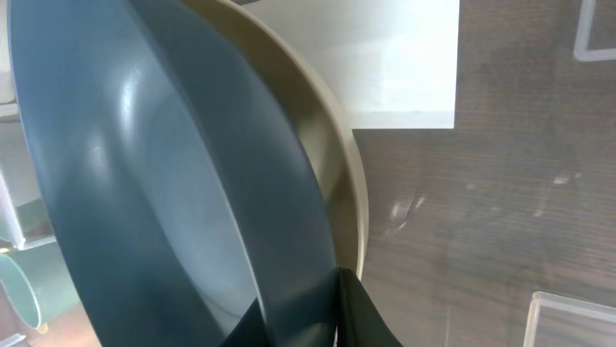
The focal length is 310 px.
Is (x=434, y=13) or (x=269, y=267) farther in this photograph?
(x=434, y=13)

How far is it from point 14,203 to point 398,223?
0.240 metres

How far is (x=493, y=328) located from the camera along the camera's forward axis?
0.519 feet

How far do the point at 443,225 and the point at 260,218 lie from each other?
0.405 ft

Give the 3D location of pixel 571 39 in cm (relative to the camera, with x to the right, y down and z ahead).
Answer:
(10.0, -5.0, 11.7)

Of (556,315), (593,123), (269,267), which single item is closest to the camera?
(269,267)

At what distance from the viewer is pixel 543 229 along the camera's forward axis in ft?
0.448

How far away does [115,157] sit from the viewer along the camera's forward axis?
162 millimetres

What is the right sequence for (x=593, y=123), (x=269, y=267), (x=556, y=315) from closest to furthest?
(x=269, y=267) < (x=593, y=123) < (x=556, y=315)

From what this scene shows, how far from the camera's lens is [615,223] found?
0.407 feet

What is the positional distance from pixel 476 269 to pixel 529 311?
29 millimetres

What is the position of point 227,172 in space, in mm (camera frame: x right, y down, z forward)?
(-16, 0, 63)

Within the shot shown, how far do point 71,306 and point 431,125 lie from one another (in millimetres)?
355

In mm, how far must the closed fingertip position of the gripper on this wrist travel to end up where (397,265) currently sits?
99

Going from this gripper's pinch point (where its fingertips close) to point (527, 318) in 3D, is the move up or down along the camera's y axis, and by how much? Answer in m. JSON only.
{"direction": "down", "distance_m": 0.036}

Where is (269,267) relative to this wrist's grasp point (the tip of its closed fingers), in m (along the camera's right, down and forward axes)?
(-0.007, -0.015, -0.030)

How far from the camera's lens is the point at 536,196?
0.135 m

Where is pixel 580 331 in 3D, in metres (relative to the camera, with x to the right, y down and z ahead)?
(0.124, 0.071, 0.139)

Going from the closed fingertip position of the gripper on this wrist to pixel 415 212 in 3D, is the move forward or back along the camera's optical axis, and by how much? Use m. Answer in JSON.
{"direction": "forward", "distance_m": 0.069}

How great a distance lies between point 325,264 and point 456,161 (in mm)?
100

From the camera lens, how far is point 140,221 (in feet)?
0.551

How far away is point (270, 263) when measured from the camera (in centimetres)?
6.5

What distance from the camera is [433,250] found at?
164 mm

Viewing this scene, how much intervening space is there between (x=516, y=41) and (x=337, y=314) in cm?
12.8

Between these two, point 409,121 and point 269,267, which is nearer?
point 269,267

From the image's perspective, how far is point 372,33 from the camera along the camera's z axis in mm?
151

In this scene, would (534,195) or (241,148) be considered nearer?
(241,148)
